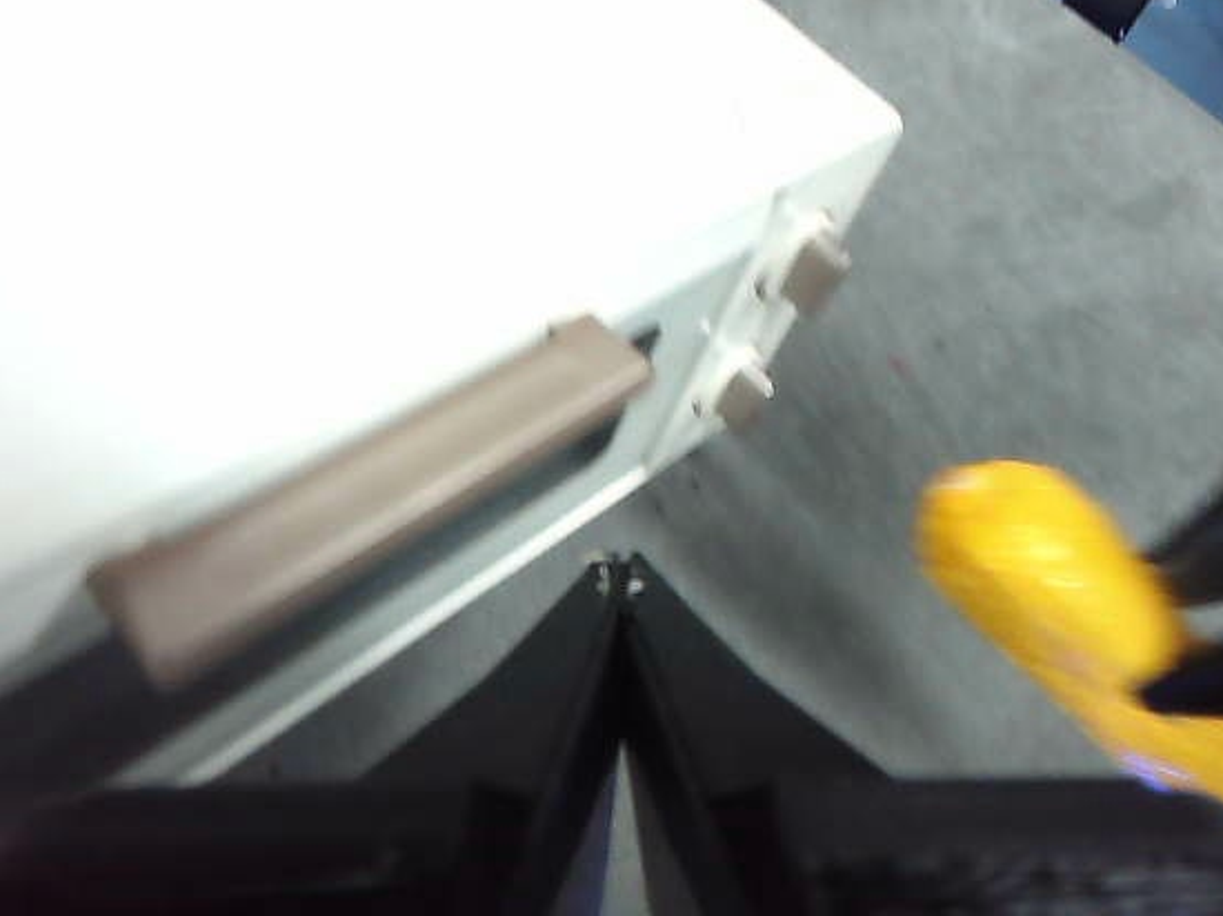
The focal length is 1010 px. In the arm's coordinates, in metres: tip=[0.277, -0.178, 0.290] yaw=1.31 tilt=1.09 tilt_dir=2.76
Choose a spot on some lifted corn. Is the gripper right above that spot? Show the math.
Lifted corn: at (1059, 594)
Going straight down, the gripper lands at: (530, 833)
Gap right in the picture ≈ 0.132 m
Gap up in the picture ≈ 0.068 m
Picture right, in the arm's axes = (cos(yaw), sin(yaw)) = (cos(1.31), sin(1.31)) = (0.258, 0.966)
Picture up, in the arm's axes = (-sin(yaw), cos(yaw)) = (-0.966, 0.258)
Move = gap right * picture right + gap up * picture up = 0.132 * (0.258, 0.966) + 0.068 * (-0.966, 0.258) = (-0.032, 0.145) m
Goal = tip + move = (0.277, -0.178) + (-0.032, 0.145) = (0.245, -0.033) m
Distance to move = sqrt((-0.032)^2 + 0.145^2) = 0.148 m
Lined up (within 0.02 m)? 0.148 >= 0.02, so no
